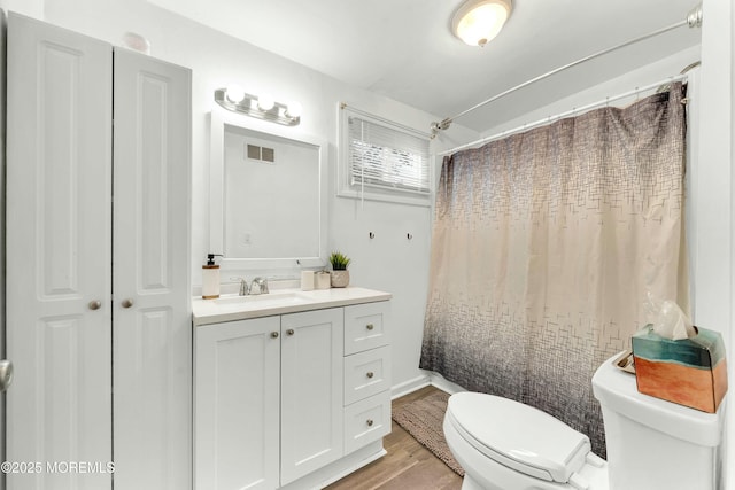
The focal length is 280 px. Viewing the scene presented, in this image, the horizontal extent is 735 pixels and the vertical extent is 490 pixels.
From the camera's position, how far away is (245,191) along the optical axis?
160 cm

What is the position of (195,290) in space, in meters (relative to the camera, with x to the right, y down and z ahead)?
(-0.89, 0.24, 1.46)

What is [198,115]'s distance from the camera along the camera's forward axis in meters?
1.48

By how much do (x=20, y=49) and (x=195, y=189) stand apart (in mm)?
704

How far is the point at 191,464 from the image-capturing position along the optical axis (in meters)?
1.08

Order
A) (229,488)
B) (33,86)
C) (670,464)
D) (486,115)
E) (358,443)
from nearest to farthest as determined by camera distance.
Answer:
1. (670,464)
2. (33,86)
3. (229,488)
4. (358,443)
5. (486,115)

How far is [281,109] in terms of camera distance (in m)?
1.69

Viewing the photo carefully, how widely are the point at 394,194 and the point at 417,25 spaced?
1.08 m

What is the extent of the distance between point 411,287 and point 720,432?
1890 mm

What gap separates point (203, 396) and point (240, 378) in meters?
0.13

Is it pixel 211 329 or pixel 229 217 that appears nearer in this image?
pixel 211 329

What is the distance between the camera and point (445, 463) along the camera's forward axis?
5.09 ft

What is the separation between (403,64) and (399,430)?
2372 millimetres

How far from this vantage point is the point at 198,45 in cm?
147

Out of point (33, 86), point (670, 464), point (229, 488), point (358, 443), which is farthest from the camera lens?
point (358, 443)

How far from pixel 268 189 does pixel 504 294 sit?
172 cm

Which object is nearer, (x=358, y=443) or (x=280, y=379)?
(x=280, y=379)

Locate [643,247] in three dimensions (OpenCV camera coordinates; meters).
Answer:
(1.38, 0.01, 1.40)

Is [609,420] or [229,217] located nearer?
[609,420]

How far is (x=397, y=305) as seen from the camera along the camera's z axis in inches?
89.2

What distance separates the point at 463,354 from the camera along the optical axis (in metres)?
2.17

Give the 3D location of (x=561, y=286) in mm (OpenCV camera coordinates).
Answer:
(1168, 249, 1693)

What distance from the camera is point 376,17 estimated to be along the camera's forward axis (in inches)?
55.6
